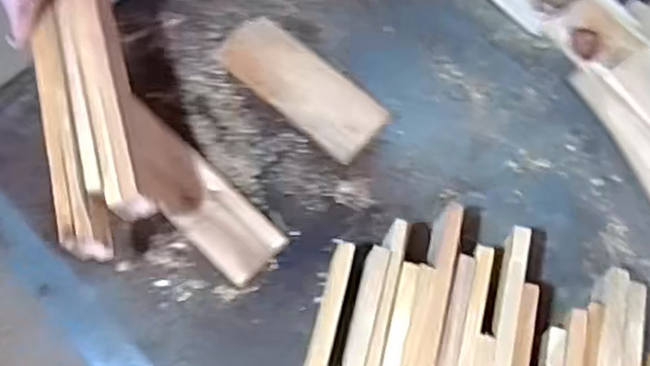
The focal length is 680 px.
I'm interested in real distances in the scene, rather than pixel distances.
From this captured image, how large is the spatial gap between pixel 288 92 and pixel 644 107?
1.106 ft

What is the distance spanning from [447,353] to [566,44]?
12.24 inches

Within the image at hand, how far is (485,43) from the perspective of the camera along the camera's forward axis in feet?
2.40

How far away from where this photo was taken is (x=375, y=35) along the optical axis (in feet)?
2.41

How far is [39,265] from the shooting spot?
25.22 inches

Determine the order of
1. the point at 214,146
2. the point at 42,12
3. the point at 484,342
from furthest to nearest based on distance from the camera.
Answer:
the point at 214,146 → the point at 42,12 → the point at 484,342

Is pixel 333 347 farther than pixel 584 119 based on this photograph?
No

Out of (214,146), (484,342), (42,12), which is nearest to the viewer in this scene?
(484,342)

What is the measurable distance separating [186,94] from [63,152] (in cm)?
17.7

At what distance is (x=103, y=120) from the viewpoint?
575 millimetres

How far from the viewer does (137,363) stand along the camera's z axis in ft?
1.99

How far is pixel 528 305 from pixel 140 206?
333 mm

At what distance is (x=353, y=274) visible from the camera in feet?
1.93

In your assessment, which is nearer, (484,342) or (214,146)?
(484,342)

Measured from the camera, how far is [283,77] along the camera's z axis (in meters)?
0.71

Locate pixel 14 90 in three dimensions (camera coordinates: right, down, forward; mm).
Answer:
(-329, -98, 706)

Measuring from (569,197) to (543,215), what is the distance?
3.2cm

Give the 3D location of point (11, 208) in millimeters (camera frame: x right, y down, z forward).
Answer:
(-309, 25, 663)

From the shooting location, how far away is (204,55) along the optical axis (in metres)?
0.72

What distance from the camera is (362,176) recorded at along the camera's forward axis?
0.68 m

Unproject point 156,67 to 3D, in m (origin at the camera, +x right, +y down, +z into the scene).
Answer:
(-0.180, -0.124, 0.717)

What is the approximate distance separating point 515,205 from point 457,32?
202mm
